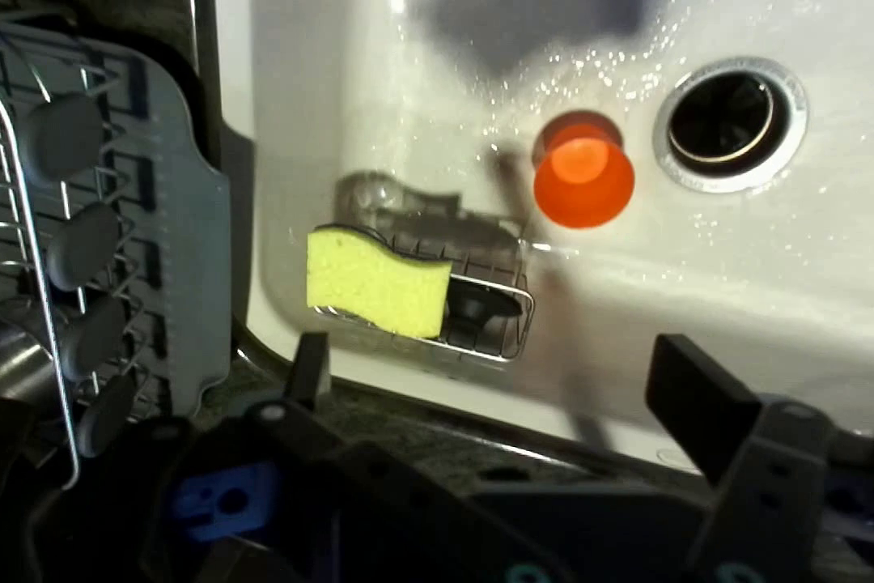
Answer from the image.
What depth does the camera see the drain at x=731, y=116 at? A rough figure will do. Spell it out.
Twenty inches
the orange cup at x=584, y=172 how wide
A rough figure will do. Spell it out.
Three inches
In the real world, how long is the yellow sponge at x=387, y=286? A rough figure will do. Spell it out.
Four inches
